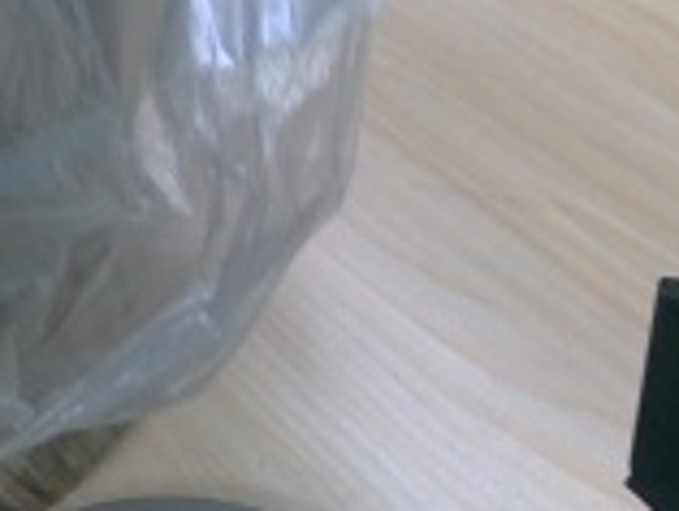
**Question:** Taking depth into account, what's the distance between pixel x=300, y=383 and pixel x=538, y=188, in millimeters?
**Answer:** 114 mm

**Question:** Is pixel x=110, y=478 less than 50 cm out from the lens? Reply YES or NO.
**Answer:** YES

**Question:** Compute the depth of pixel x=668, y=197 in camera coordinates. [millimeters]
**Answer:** 355 mm

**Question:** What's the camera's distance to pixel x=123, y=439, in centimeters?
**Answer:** 30.9 cm

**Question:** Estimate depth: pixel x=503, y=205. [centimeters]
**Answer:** 35.2 cm

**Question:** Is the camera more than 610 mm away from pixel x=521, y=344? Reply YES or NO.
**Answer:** NO

